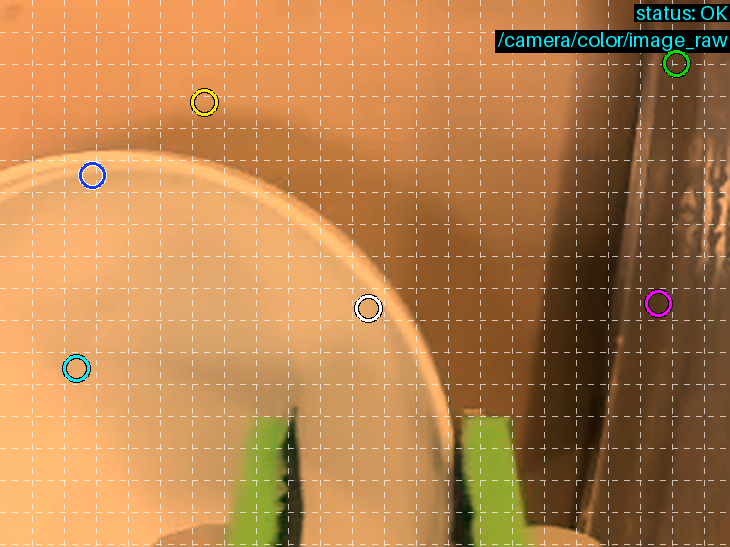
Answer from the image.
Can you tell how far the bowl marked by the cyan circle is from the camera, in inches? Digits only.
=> 7.2
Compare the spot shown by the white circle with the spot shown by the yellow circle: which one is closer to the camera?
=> spot shown by the white circle
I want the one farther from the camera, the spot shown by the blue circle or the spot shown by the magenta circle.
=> spot shown by the magenta circle
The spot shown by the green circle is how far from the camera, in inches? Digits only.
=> 6.8
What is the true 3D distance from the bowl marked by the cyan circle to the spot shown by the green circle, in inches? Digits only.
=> 5.2
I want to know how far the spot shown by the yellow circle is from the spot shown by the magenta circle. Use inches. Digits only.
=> 4.0
